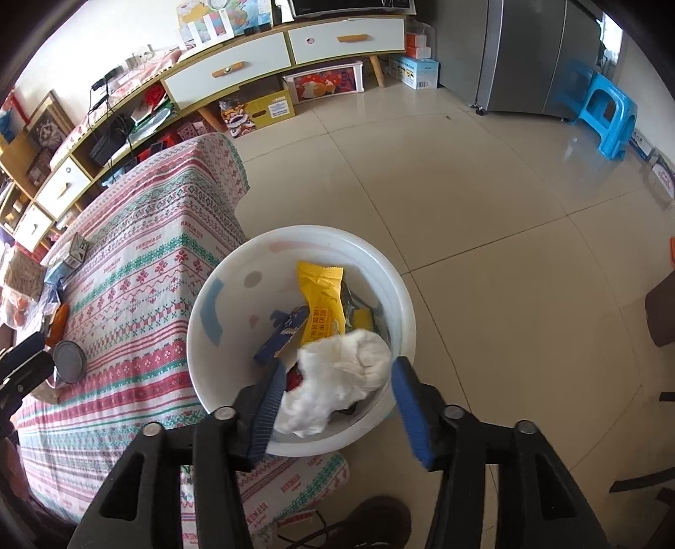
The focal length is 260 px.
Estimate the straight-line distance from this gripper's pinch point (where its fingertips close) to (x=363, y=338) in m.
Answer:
0.06

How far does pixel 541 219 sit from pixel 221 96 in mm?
1195

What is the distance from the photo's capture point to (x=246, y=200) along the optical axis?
2.257 feet

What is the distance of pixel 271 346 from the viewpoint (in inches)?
11.37

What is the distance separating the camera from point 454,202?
23.72 inches

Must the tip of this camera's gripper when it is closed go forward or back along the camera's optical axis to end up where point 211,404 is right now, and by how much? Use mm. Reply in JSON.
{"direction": "forward", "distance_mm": 45}

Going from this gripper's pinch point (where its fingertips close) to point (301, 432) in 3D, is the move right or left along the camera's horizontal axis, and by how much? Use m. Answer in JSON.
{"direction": "left", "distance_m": 0.028}

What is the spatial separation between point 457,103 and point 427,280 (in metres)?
0.93

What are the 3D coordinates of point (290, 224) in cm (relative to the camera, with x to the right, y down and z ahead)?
(-12.3, -18.2, 62.8)

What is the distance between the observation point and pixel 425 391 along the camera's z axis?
8.7 centimetres

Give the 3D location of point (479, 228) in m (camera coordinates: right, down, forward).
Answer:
(0.351, -0.172, 0.566)

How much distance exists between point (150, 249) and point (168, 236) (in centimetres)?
2.9

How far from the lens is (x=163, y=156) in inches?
12.74

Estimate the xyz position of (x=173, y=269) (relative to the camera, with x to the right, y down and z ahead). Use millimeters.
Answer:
(-168, -29, 225)

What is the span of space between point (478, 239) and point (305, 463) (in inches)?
23.05

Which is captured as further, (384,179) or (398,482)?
(384,179)

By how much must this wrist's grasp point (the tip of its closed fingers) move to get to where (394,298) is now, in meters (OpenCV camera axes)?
(0.042, -0.035, 0.071)

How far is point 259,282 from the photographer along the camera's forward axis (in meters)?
0.26

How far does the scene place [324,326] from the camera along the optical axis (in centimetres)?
26.0

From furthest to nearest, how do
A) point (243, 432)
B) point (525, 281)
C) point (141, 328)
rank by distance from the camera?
1. point (525, 281)
2. point (141, 328)
3. point (243, 432)

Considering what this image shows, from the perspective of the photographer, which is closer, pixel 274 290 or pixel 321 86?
pixel 274 290

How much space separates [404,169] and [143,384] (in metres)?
0.76

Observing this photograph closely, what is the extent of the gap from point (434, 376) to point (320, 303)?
31.7 centimetres

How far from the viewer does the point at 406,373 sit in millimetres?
101

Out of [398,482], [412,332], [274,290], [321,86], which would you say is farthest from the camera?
[321,86]

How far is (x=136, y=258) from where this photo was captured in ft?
0.78
